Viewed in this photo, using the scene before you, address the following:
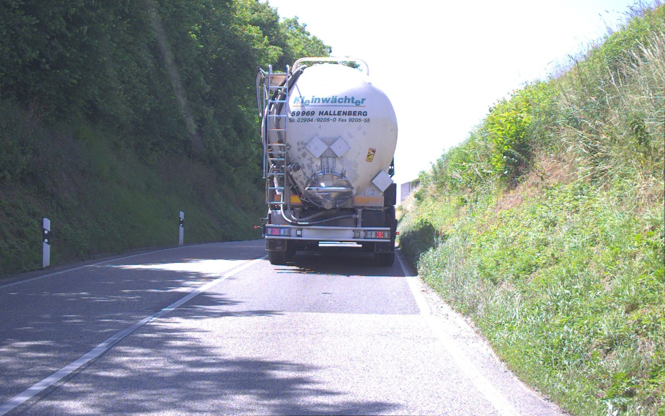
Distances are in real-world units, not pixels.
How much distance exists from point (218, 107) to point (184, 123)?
11.4ft

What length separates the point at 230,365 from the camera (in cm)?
989

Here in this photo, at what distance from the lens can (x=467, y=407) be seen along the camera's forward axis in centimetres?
812

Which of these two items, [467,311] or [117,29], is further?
[117,29]

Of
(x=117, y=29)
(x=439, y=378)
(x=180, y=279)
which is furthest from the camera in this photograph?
(x=117, y=29)

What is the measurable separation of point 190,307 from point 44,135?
14.5m

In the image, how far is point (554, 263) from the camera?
39.4 ft

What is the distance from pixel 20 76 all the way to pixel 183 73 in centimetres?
1515

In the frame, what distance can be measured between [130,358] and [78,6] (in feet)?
65.0

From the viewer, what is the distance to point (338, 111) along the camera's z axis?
68.7ft

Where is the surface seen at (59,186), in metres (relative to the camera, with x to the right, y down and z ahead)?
(-6.32, -0.39, 27.68)

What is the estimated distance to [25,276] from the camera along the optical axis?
19318mm

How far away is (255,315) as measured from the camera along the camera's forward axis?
45.4 feet

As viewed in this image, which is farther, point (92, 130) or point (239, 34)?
point (239, 34)

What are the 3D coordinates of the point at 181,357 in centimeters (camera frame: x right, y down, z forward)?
(-129, 132, 1030)

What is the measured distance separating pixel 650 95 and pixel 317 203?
10090mm

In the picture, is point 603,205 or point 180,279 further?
point 180,279

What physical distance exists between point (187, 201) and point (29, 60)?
17.2 metres

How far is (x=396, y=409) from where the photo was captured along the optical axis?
7.98 metres

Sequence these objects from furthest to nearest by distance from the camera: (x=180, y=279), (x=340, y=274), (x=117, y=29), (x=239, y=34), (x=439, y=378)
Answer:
(x=239, y=34), (x=117, y=29), (x=340, y=274), (x=180, y=279), (x=439, y=378)

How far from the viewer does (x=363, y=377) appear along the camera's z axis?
368 inches

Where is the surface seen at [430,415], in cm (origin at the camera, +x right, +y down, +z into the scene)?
(65, 137, 772)

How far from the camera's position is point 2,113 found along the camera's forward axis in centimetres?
2594
